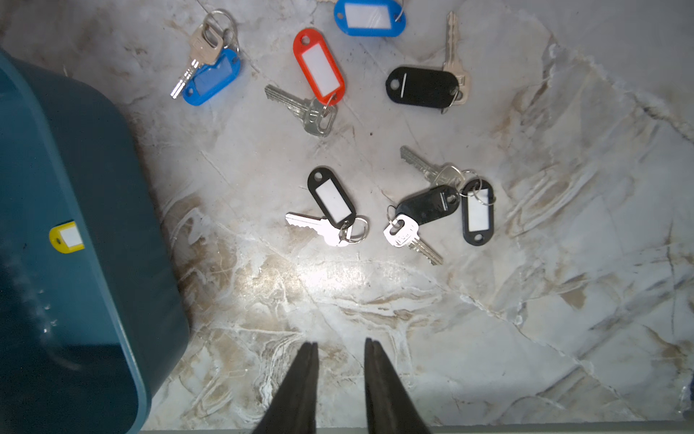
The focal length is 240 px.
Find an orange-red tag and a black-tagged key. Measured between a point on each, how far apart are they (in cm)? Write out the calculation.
Orange-red tag: at (312, 53), depth ~ 16.5 cm
Black-tagged key: at (329, 193), depth ~ 18.4 cm
Gap in the image plane ~ 8.7 cm
Depth gap = 18.4 - 16.5 = 1.9 cm
Total distance = sqrt(gap in the image plane**2 + depth gap**2) = sqrt(8.7**2 + 1.9**2) = 8.9 cm
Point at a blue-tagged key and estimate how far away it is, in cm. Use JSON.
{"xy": [362, 17], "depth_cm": 15.0}
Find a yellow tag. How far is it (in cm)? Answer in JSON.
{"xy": [66, 238], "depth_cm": 20.1}
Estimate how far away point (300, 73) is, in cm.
17.0
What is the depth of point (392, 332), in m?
0.212
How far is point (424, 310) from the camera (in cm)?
20.6
